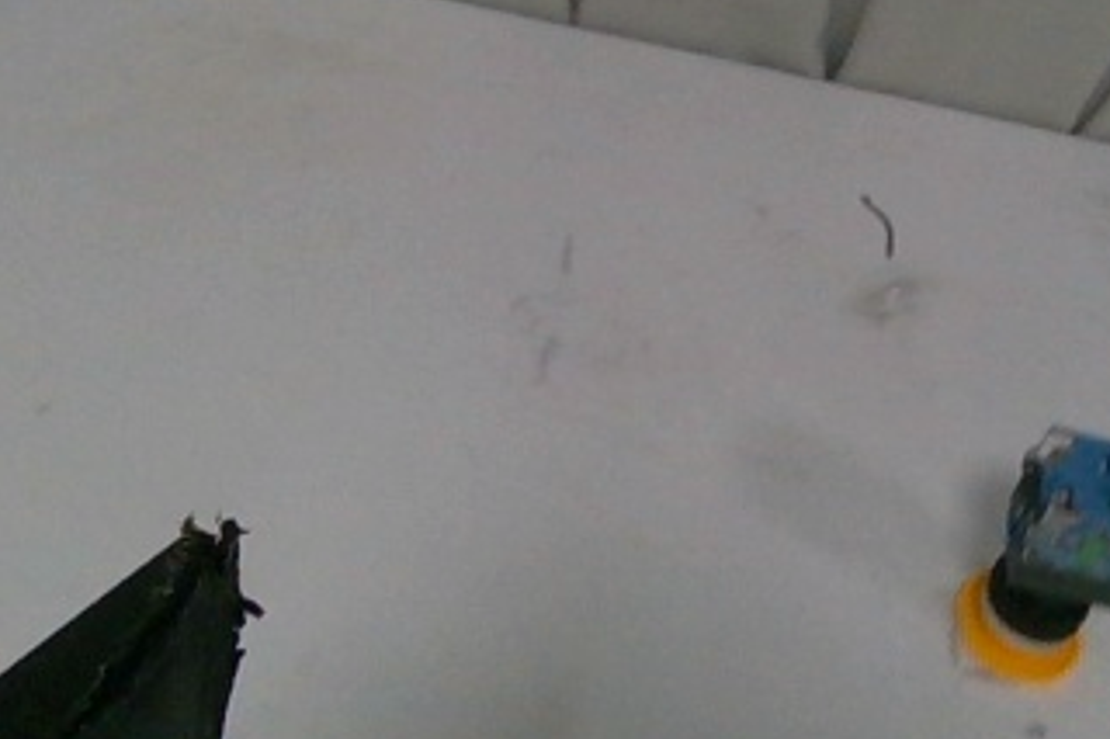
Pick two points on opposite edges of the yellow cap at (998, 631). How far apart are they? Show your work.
Physical size: about 3.6 cm
Endpoints: (955, 603), (1065, 676)
Size in the image = sqrt((1065 - 955)^2 + (676 - 603)^2) = 132 px
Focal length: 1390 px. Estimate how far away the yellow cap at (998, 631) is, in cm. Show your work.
Distance = focal length * physical size / size in the image = 1390 * 3.6 / 132 = 37.9 cm
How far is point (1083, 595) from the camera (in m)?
0.373
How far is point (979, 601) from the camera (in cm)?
40.2
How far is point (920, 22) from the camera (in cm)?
56.1
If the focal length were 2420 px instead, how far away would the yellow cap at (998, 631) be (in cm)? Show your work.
Distance = focal length * physical size / size in the image = 2420 * 3.6 / 132 = 66.0 cm
